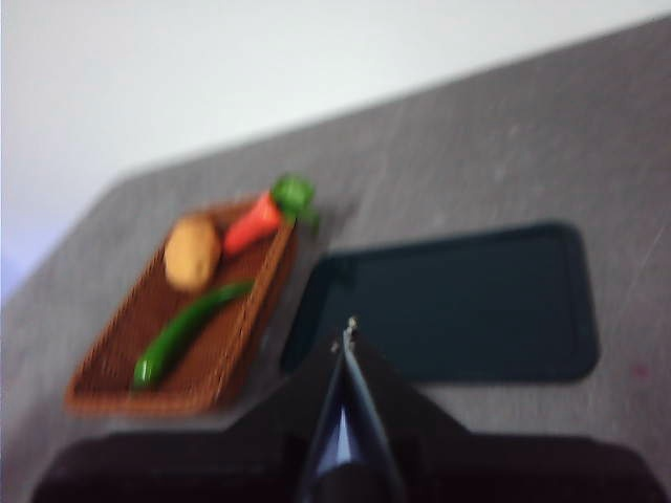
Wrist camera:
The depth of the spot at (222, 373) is 39.1 cm.
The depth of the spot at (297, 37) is 72.9 cm.
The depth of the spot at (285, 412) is 8.5 cm.
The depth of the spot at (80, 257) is 82.8 cm.
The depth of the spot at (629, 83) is 53.2 cm.
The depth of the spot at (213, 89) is 82.9 cm.
